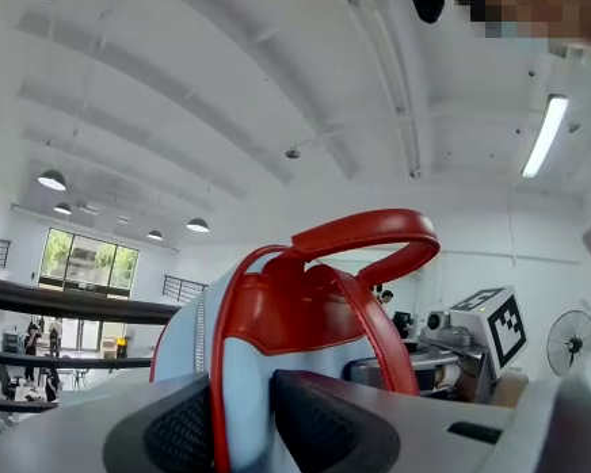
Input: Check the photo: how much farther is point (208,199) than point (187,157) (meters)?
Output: 0.85 m.
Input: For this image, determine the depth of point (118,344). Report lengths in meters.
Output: 2.69 m.
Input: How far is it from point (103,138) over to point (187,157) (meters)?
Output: 0.98 m.
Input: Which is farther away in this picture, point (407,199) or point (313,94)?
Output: Point (407,199).
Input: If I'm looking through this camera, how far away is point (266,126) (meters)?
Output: 1.70 m.
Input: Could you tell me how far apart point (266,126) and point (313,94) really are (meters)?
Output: 0.55 m.
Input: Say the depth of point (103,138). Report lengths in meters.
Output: 1.55 m.
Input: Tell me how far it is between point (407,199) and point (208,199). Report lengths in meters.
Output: 2.60 m.
